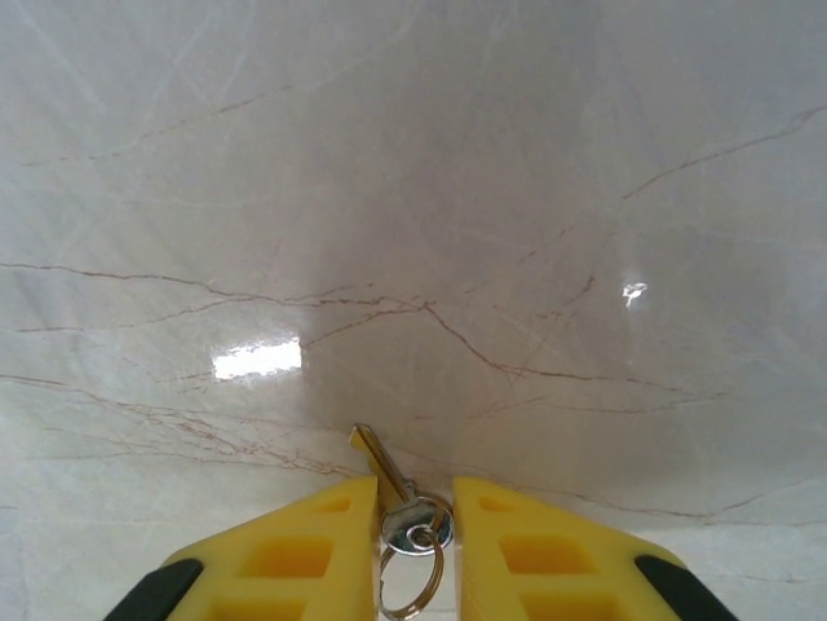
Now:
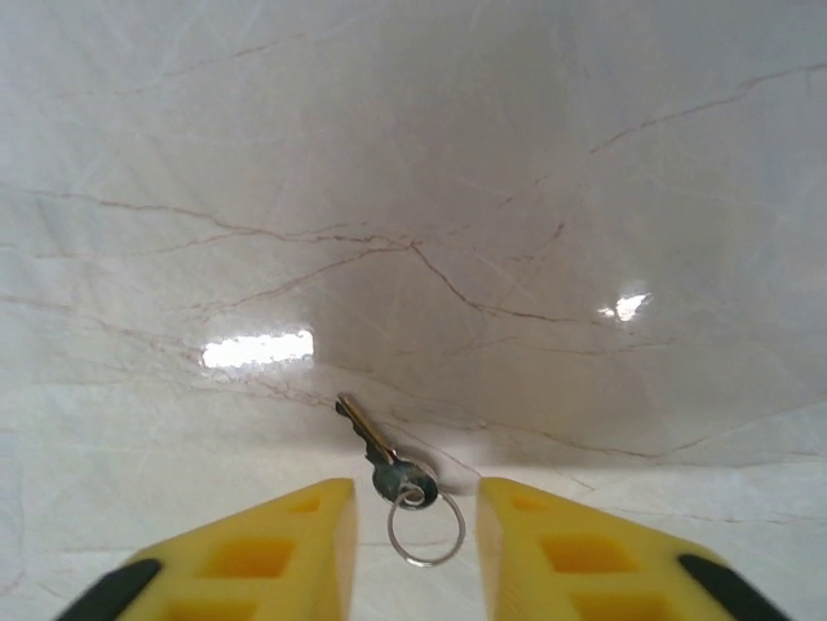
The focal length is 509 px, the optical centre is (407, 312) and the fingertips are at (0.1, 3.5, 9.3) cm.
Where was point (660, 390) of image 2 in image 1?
[708, 447]
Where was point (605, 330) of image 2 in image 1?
[644, 387]
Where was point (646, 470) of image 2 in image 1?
[694, 530]
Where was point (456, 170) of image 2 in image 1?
[471, 223]
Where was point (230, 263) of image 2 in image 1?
[227, 331]
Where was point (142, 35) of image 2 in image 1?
[116, 95]
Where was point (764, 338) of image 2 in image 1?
[824, 390]
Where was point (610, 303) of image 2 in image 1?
[649, 358]
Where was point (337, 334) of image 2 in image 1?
[348, 400]
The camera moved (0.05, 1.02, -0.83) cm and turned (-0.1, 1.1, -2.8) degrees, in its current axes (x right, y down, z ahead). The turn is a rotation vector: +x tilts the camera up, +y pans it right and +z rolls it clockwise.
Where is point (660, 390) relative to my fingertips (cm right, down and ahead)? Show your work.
Match in image 1: (708, 447)
Lens distortion: small
Without the rotation = (708, 447) rotated by (0.1, -1.1, 2.8) degrees = (688, 459)
Shift in y = 459 − 390 = 69 px
Pixels from centre = 459 − 312 = 147 px
Depth = (focal length × move down − pixels from centre × move ahead) ÷ shift = (509 × 1.02 − 147 × (-0.83)) ÷ 69 = (519.18 − (-122.01)) ÷ 69 = 641.19 ÷ 69 = 9.3 cm
Right of the camera = (x − centre x) × depth ÷ focal length = (660 − 407) × 9.3 ÷ 509 = 4.6 cm
Down from the camera = (y − centre y) × depth ÷ focal length = (390 − 312) × 9.3 ÷ 509 = 1.4 cm
From the fingertips = (right, down, depth) − fingertips = (4.6, 1.4, 9.3) − (0.1, 3.5, 9.3) = (4.5, -2.1, 0.0) cm
Between the fingers? maybe
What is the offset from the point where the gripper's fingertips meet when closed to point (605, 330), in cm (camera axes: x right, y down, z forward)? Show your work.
Match in image 1: (644, 387)
Lens distortion: small
Without the rotation = (644, 387) rotated by (0.1, -1.1, 2.8) degrees = (628, 397)
Shift in y = 397 − 330 = 67 px
Pixels from centre = 397 − 312 = 85 px
Depth = (focal length × move down − pixels from centre × move ahead) ÷ shift = (509 × 1.02 − 85 × (-0.83)) ÷ 67 = (519.18 − (-70.55)) ÷ 67 = 589.73 ÷ 67 = 8.8 cm
Right of the camera = (x − centre x) × depth ÷ focal length = (605 − 407) × 8.8 ÷ 509 = 3.4 cm
Down from the camera = (y − centre y) × depth ÷ focal length = (330 − 312) × 8.8 ÷ 509 = 0.3 cm
From the fingertips = (right, down, depth) − fingertips = (3.4, 0.3, 8.8) − (0.1, 3.5, 9.3) = (3.3, -3.2, -0.5) cm
Between the fingers? no
